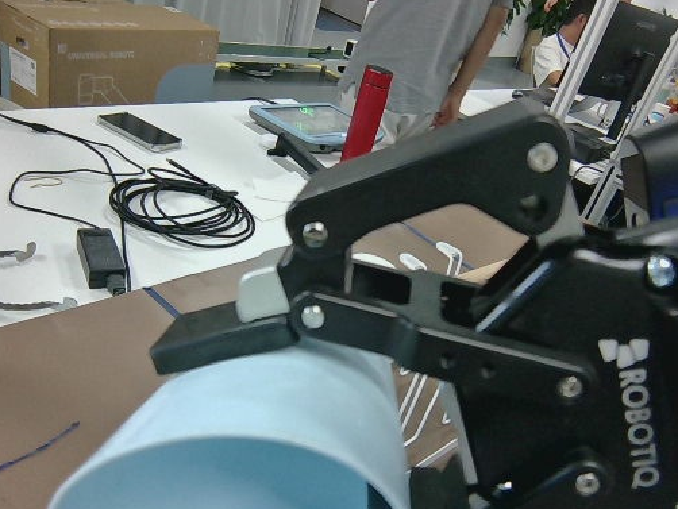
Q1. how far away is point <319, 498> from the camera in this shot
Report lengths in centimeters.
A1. Roughly 17 cm.

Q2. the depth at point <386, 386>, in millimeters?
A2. Roughly 164 mm.

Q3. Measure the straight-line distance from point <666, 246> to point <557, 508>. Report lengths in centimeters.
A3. Roughly 6 cm.

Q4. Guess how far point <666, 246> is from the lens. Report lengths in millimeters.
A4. Roughly 127 mm.

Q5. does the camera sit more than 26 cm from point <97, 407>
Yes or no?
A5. Yes.

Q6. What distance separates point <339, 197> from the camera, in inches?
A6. Roughly 5 in.

